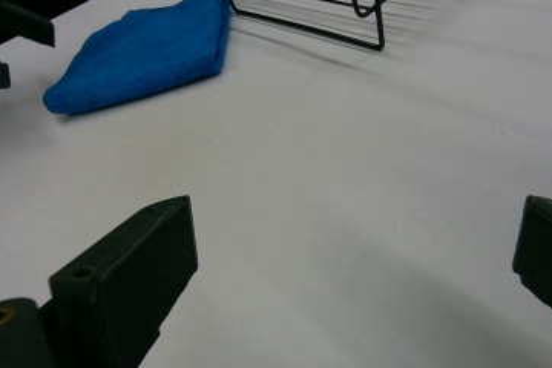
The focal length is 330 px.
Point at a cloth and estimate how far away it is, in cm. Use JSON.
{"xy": [144, 49], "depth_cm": 32.1}
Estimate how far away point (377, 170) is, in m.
0.182
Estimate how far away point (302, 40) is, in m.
0.290
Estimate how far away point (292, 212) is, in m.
0.178
